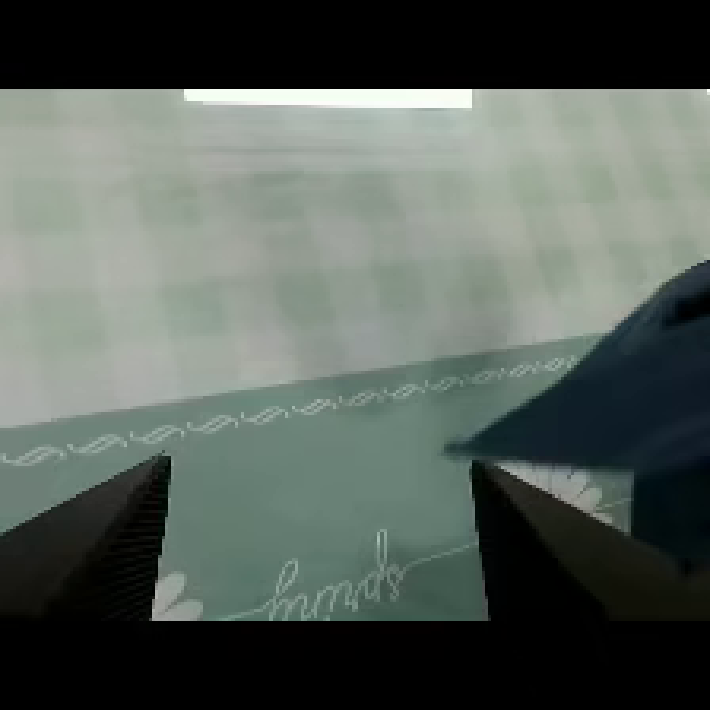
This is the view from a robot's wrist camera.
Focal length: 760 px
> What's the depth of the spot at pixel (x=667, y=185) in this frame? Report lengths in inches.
Approximately 28.4 inches.
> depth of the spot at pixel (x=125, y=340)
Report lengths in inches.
Approximately 18.2 inches.
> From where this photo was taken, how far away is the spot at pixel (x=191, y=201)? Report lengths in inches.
Approximately 20.1 inches.
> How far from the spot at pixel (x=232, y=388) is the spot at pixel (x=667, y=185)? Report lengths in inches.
Approximately 19.2 inches.
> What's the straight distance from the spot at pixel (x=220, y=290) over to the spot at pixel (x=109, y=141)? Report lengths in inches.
Approximately 4.8 inches.
